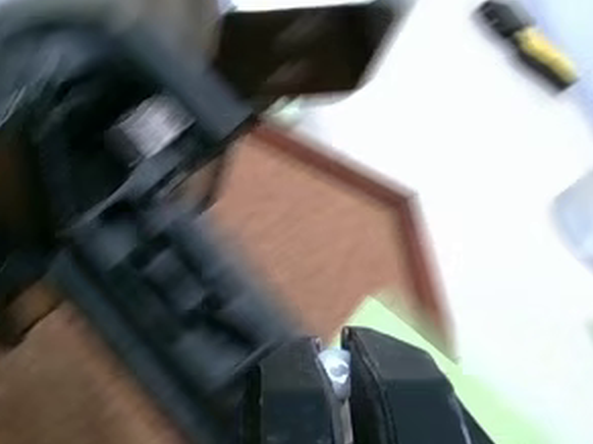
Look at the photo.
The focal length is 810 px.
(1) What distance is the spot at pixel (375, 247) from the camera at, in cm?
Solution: The depth is 37.0 centimeters.
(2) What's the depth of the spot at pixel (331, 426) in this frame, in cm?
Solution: Close to 7.4 centimeters.
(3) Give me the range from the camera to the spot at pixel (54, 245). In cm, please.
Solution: Roughly 13.7 centimeters from the viewpoint.
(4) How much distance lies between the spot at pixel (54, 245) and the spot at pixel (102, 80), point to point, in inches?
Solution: Somewhere around 1.2 inches.
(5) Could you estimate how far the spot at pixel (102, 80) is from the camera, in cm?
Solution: Roughly 14.2 centimeters from the viewpoint.
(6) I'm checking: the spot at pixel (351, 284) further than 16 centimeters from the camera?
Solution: yes
